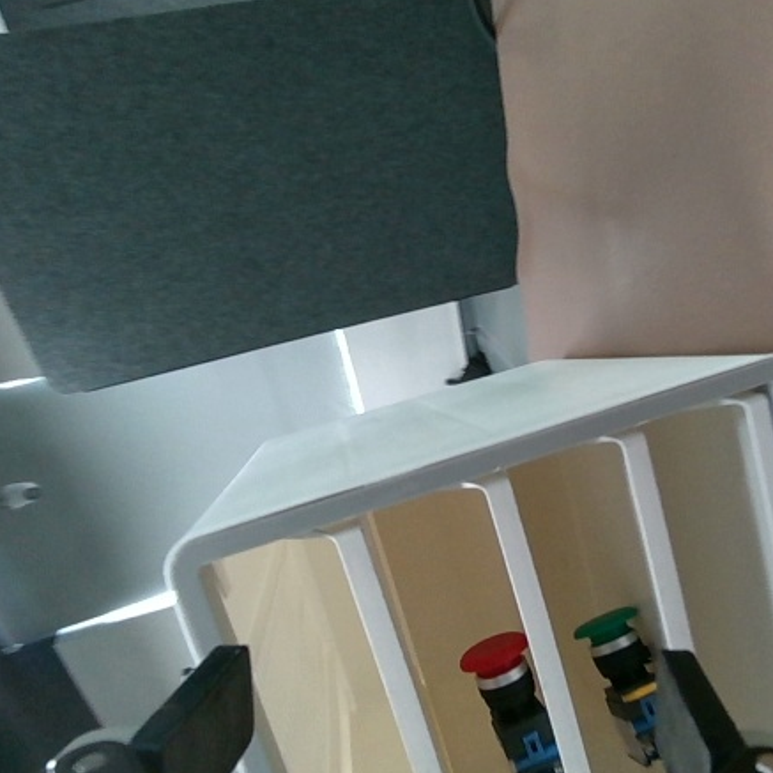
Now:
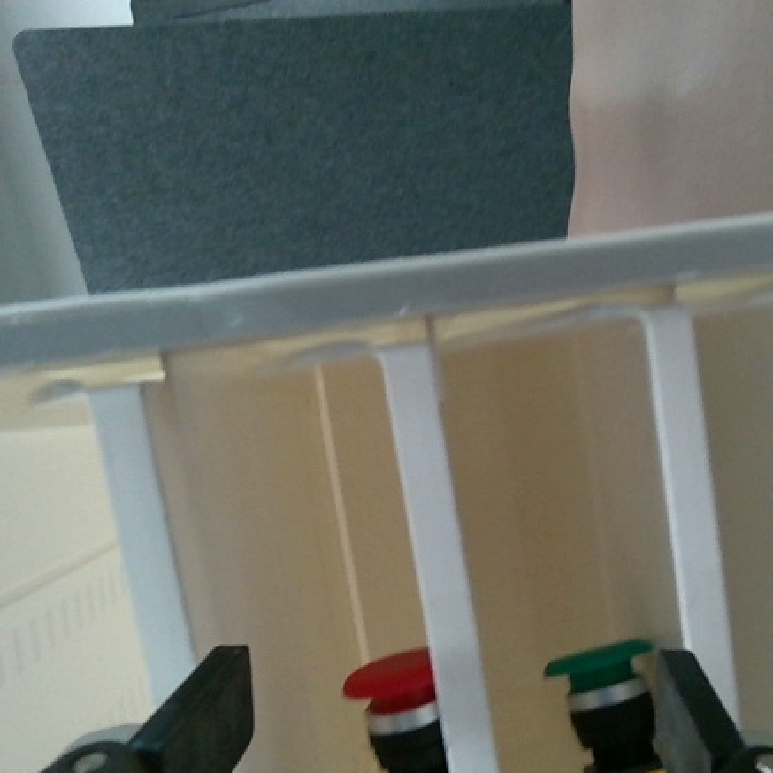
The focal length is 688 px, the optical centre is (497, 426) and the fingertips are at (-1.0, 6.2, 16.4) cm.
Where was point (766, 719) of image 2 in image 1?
[712, 658]
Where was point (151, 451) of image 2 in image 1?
[370, 559]
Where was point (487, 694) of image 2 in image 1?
[560, 658]
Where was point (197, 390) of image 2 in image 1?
[383, 513]
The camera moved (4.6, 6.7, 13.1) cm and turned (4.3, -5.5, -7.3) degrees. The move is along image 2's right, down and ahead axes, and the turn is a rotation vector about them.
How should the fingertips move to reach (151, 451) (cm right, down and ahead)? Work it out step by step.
In image 1: (370, 559)
Lens distortion: small
Without the rotation = (370, 559) rotated by (-4.3, 5.5, 7.3) degrees = (417, 598)
Disparity in x = 417 − 151 = 266 px
Pixels from centre = 417 − 497 = -80 px
Depth = (focal length × move right − pixels from centre × move ahead) ÷ disparity = (688 × 4.6 − (-80) × 13.1) ÷ 266 = (3164.8 − (-1048)) ÷ 266 = 4212.8 ÷ 266 = 15.8 cm
Right of the camera = (x − centre x) × depth ÷ focal length = (151 − 497) × 15.8 ÷ 688 = -7.9 cm
Down from the camera = (y − centre y) × depth ÷ focal length = (451 − 426) × 15.8 ÷ 688 = 0.6 cm
Offset = (right, down, depth) − fingertips = (-7.9, 0.6, 15.8) − (-1.0, 6.2, 16.4) = (-6.9, -5.6, -0.6) cm
Is that point where the fingertips would close? no
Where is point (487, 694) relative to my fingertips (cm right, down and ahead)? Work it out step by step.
In image 1: (560, 658)
Lens distortion: small
Without the rotation = (560, 658) rotated by (-4.3, 5.5, 7.3) degrees = (595, 731)
Disparity in x = 595 − 487 = 108 px
Pixels from centre = 595 − 497 = 98 px
Depth = (focal length × move right − pixels from centre × move ahead) ÷ disparity = (688 × 4.6 − 98 × 13.1) ÷ 108 = (3164.8 − 1283.8) ÷ 108 = 1881 ÷ 108 = 17.4 cm
Right of the camera = (x − centre x) × depth ÷ focal length = (487 − 497) × 17.4 ÷ 688 = -0.3 cm
Down from the camera = (y − centre y) × depth ÷ focal length = (694 − 426) × 17.4 ÷ 688 = 6.8 cm
Offset = (right, down, depth) − fingertips = (-0.3, 6.8, 17.4) − (-1.0, 6.2, 16.4) = (0.7, 0.6, 1.0) cm
Is that point where the fingertips would close? maybe
